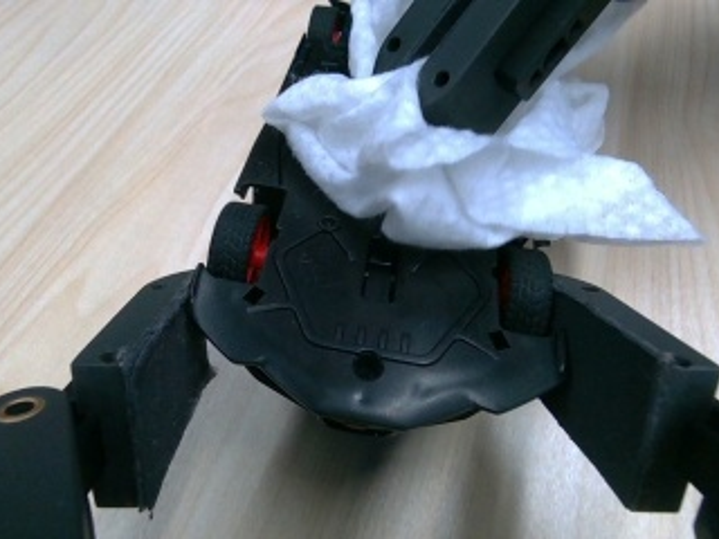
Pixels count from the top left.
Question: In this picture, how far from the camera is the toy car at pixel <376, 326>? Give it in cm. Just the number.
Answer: 7.6

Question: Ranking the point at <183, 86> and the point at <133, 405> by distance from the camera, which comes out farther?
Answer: point at <183, 86>

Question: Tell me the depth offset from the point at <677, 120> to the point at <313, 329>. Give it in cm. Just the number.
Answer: -10.3

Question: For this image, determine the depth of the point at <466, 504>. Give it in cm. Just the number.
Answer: 11.3

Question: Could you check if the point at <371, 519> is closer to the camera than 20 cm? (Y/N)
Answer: Y

